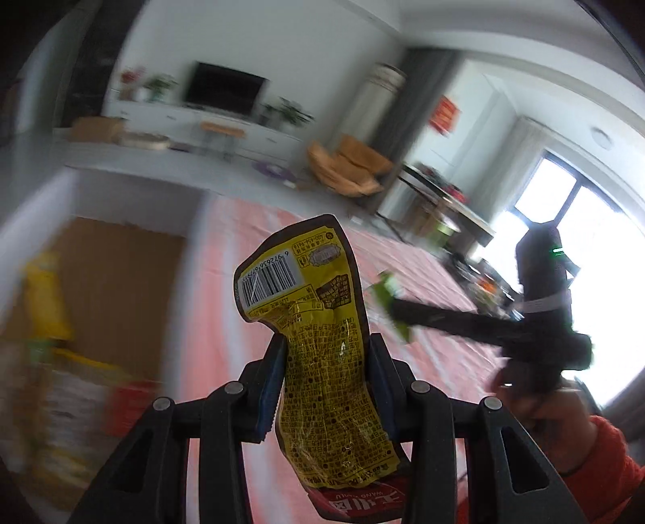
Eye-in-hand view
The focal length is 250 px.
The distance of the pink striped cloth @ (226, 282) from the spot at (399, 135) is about 2.67m.
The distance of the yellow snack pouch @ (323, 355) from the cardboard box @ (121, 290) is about 0.27m.
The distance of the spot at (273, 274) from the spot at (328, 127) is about 3.24m.
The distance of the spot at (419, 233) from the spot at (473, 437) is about 2.61m.
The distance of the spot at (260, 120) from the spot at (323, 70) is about 1.00m.
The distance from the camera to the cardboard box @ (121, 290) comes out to 0.22m.
